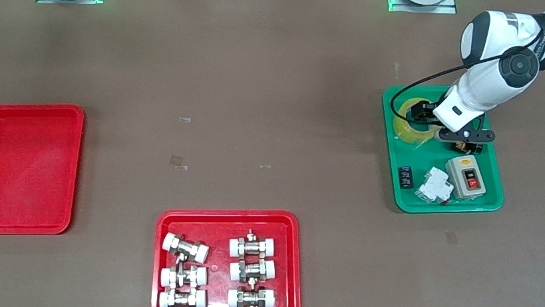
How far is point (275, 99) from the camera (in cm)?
116.8
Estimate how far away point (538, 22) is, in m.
0.784
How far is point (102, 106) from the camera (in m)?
1.161
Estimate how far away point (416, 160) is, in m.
1.105
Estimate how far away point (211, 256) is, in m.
1.029
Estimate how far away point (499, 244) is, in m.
1.040
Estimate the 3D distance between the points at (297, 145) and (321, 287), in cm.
35.3
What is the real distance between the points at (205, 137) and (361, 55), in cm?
49.2
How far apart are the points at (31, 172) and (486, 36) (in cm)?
105.4
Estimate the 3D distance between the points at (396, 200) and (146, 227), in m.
0.612
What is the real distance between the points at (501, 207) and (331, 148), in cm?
42.9
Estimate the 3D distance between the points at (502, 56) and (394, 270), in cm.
53.0
